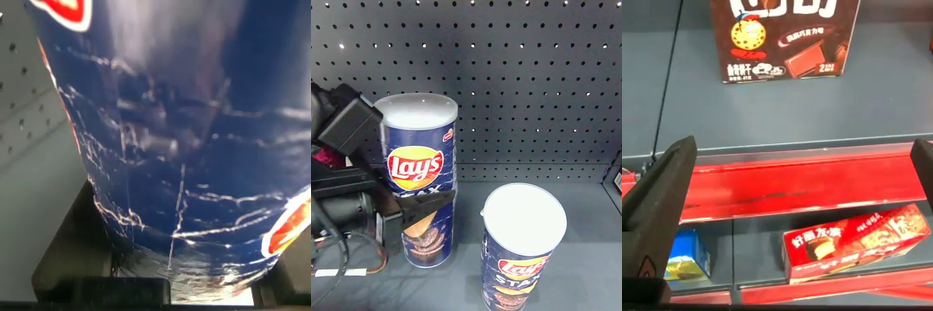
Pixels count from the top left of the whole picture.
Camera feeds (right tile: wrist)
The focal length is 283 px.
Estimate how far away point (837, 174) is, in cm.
18.5
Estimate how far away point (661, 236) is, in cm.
8.7
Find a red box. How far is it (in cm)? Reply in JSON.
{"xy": [857, 242], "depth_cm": 45.4}
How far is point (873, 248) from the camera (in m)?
0.45
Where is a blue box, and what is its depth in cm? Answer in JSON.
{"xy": [683, 254], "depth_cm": 42.9}
